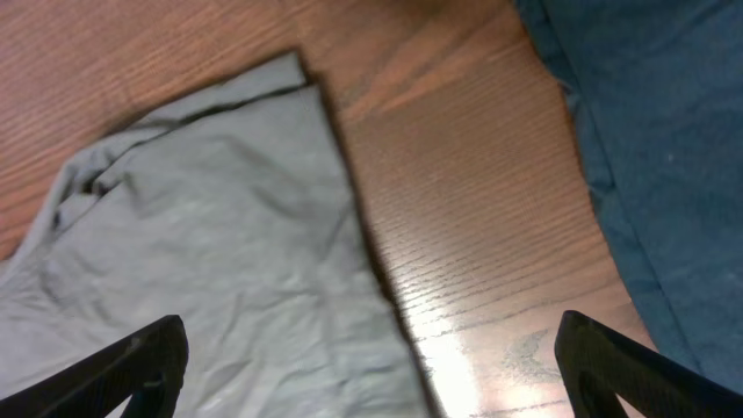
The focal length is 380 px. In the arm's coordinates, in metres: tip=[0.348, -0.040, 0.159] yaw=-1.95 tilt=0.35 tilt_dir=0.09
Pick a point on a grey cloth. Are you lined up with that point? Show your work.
Grey cloth: at (194, 226)
Spot straight below the gripper: (409, 229)
Error right in the image ≈ -0.164 m
Error up in the image ≈ -0.004 m
Image right, in the arm's axes = (cos(yaw), sin(yaw)) = (cos(-1.95), sin(-1.95)) = (-0.370, -0.929)
Image up, in the arm's axes = (-sin(yaw), cos(yaw)) = (0.929, -0.370)
Move = error right * image right + error up * image up = -0.164 * (-0.370, -0.929) + (-0.004) * (0.929, -0.370) = (0.057, 0.154) m
Target = tip + move = (0.348, -0.040) + (0.057, 0.154) = (0.405, 0.114) m
Distance to move = sqrt(0.057^2 + 0.154^2) = 0.164 m
Lined up (within 0.02 m)? 0.164 >= 0.02, so no
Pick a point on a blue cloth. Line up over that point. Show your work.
Blue cloth: at (643, 56)
Spot straight below the gripper: (409, 229)
Error right in the image ≈ 0.133 m
Error up in the image ≈ 0.107 m
Image right, in the arm's axes = (cos(yaw), sin(yaw)) = (cos(-1.95), sin(-1.95)) = (-0.370, -0.929)
Image up, in the arm's axes = (-sin(yaw), cos(yaw)) = (0.929, -0.370)
Move = error right * image right + error up * image up = 0.133 * (-0.370, -0.929) + 0.107 * (0.929, -0.370) = (0.050, -0.163) m
Target = tip + move = (0.348, -0.040) + (0.050, -0.163) = (0.398, -0.203) m
Distance to move = sqrt(0.050^2 + (-0.163)^2) = 0.170 m
Already lined up (within 0.02 m)? 0.170 >= 0.02, so no
